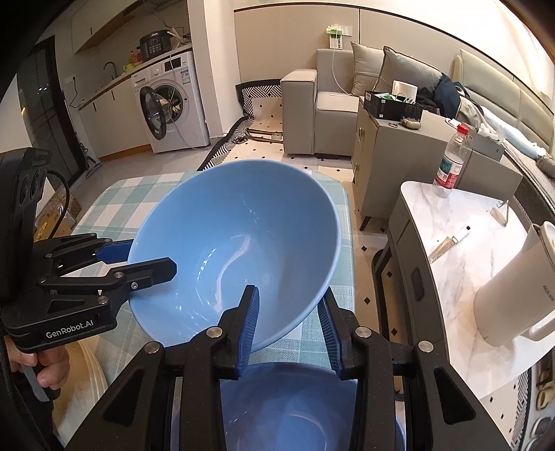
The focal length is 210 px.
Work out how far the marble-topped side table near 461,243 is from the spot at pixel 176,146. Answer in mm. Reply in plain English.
Measured point to point, the marble-topped side table near 461,243 and the spot at pixel 176,146 are 1933 millimeters apart.

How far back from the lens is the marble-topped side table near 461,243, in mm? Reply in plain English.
The estimated depth of the marble-topped side table near 461,243 from the camera is 392 millimeters.

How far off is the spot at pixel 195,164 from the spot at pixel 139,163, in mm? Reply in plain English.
Between the spot at pixel 139,163 and the spot at pixel 195,164, the distance is 756 millimeters.

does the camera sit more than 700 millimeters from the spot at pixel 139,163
Yes

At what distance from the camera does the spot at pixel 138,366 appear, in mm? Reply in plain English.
Measured from the camera, the spot at pixel 138,366 is 51 millimeters away.

